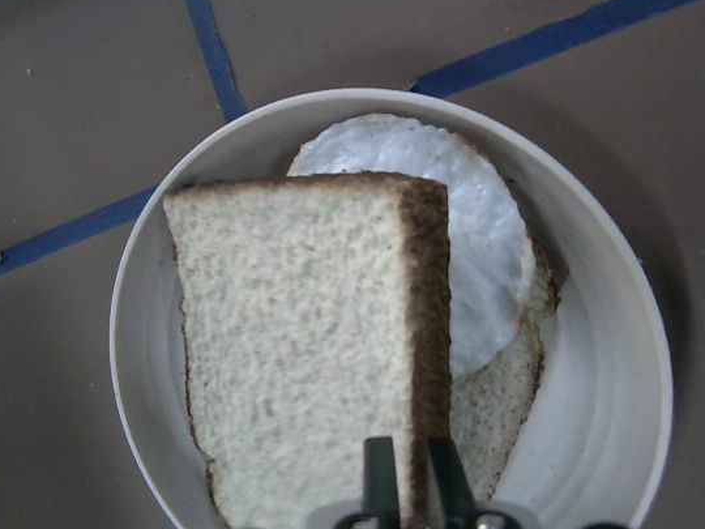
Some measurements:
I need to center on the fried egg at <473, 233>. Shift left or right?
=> right
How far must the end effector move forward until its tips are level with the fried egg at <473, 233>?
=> about 0.034 meters
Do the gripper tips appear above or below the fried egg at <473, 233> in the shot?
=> below
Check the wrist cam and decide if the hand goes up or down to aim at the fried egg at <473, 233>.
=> up
